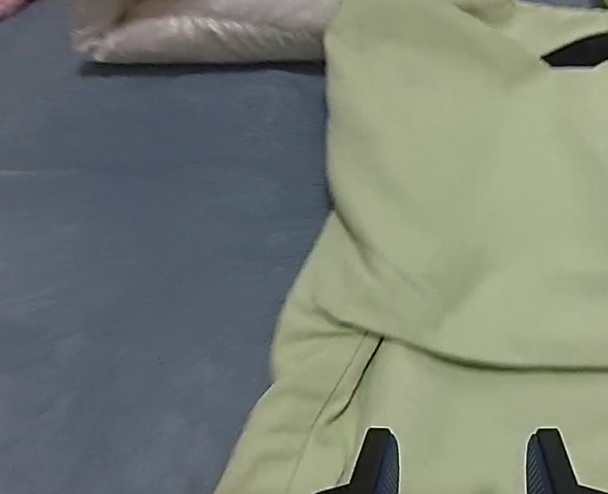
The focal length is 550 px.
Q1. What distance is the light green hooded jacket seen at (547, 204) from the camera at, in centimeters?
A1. 21.7 cm.

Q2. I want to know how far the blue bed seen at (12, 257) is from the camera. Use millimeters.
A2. 253 mm.

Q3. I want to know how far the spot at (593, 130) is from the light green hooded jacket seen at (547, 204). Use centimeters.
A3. 6.5 cm.

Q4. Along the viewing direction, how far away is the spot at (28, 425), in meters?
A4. 0.192 m.

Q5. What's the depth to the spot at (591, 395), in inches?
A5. 6.4 in.

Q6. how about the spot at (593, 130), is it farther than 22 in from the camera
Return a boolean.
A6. False

